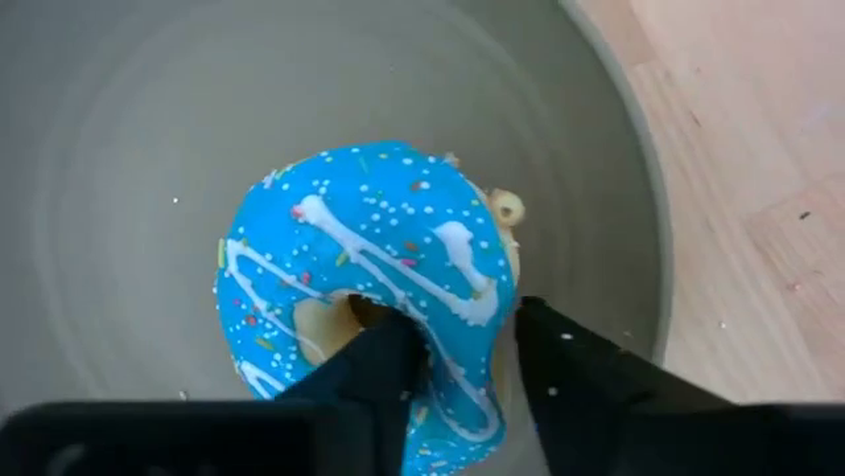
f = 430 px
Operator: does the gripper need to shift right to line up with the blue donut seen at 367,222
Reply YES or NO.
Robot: NO
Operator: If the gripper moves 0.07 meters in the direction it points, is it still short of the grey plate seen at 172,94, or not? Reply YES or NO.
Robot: NO
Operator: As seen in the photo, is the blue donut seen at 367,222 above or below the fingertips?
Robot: above
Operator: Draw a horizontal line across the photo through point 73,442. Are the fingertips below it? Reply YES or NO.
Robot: NO
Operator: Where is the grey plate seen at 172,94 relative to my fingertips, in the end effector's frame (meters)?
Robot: 0.087 meters left, 0.052 meters up and 0.039 meters forward
